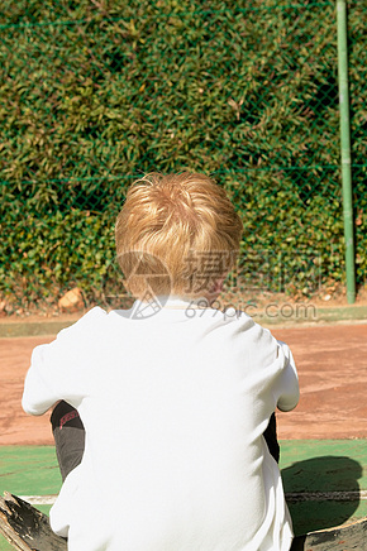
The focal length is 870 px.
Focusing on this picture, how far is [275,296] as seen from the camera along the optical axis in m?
7.27

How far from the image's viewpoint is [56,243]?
289 inches

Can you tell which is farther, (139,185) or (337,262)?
(337,262)

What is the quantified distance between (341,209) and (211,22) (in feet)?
6.06

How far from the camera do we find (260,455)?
2216 millimetres

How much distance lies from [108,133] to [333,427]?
389 centimetres

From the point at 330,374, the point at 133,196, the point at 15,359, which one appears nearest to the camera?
the point at 133,196

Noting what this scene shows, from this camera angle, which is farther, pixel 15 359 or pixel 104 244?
pixel 104 244

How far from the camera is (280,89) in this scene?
7.01 m

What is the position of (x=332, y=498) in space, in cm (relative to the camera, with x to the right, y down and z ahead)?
(55, 82, 317)

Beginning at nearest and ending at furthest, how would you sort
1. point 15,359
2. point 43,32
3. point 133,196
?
point 133,196 → point 15,359 → point 43,32

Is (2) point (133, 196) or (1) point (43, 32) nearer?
(2) point (133, 196)

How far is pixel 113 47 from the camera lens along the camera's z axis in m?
7.21

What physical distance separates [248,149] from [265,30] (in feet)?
3.12

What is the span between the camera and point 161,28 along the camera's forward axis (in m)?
7.10

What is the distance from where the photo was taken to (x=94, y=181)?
23.9ft

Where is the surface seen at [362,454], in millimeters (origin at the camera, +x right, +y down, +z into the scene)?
(756, 756, 3643)

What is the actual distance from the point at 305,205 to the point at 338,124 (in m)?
0.71

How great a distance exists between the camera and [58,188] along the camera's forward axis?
7334 mm

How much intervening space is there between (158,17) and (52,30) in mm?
893

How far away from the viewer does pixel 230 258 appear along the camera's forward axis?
2205mm

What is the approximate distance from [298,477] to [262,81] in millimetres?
4328

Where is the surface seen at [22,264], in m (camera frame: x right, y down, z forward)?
(-1.36, -0.09, 7.41)
